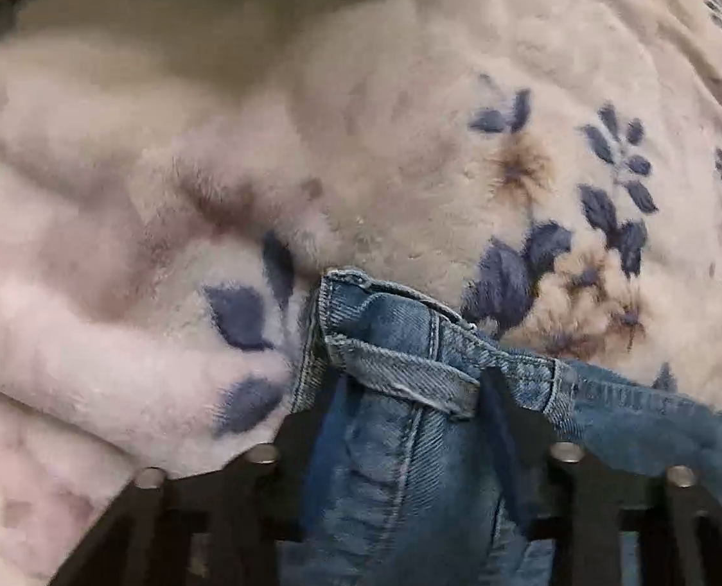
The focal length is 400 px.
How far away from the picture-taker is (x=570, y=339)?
5.93 inches

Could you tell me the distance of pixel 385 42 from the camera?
0.12 meters

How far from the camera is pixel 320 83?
0.12 m

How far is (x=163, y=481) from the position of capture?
0.222ft

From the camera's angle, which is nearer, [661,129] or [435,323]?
[435,323]

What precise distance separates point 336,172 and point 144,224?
6.2cm

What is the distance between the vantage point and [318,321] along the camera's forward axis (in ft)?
0.38

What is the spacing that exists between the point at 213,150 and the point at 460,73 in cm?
9.3

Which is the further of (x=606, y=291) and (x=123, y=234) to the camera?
(x=606, y=291)

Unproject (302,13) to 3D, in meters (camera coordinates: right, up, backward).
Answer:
(-0.023, 0.096, -0.111)

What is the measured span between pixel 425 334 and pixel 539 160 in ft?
0.29

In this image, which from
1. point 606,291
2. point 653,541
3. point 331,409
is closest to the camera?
point 653,541

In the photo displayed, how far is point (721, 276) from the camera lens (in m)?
0.19

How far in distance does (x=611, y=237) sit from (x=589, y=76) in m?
0.08

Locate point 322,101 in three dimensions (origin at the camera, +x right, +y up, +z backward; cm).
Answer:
(-1.4, 6.1, -11.5)

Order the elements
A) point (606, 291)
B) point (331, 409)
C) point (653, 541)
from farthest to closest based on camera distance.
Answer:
point (606, 291), point (331, 409), point (653, 541)

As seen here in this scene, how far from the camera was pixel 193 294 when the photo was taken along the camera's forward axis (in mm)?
109

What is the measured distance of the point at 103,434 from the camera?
0.10m

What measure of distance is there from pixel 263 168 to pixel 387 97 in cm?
4.8

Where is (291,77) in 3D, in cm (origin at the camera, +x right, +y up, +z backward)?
(-2.4, 6.9, -11.2)

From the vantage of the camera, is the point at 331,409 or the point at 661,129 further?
the point at 661,129

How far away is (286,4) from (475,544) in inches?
7.56

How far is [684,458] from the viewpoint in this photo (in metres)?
0.14
